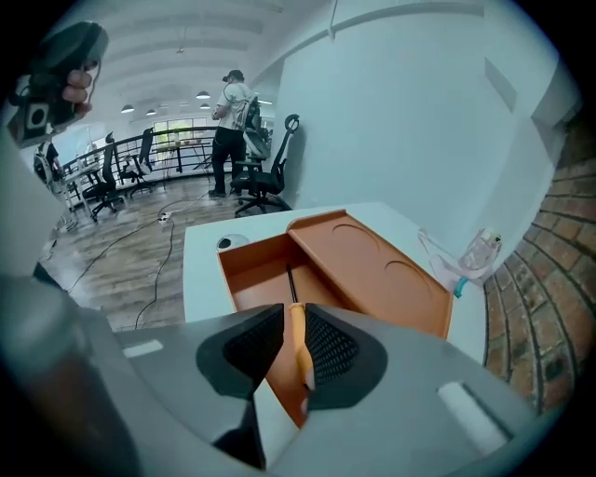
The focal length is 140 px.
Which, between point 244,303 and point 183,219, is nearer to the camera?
point 244,303

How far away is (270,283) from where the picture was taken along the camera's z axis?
204 millimetres

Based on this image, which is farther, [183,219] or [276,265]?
[183,219]

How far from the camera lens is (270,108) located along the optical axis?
336.3 cm

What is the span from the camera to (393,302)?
13.6 centimetres

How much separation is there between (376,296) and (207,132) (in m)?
3.636

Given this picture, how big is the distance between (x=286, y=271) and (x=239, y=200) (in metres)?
1.942

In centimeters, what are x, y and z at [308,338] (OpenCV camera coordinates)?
(0.9, 8.0, 9.4)

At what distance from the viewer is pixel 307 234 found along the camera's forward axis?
0.209 meters

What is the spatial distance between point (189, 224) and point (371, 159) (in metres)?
1.853

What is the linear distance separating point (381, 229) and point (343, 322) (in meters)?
0.429

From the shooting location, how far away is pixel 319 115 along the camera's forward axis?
1.045 meters

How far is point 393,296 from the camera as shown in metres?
0.142

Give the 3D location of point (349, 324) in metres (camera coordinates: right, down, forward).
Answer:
(0.030, 0.050, 0.068)

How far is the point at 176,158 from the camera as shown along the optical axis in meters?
2.195

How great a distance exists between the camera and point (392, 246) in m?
0.212

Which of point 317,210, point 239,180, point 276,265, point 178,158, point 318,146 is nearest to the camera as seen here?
point 276,265

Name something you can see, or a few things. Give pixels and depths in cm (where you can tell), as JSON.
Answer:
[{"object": "shaft", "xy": [291, 282], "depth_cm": 21.0}, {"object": "handle", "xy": [296, 338]}]
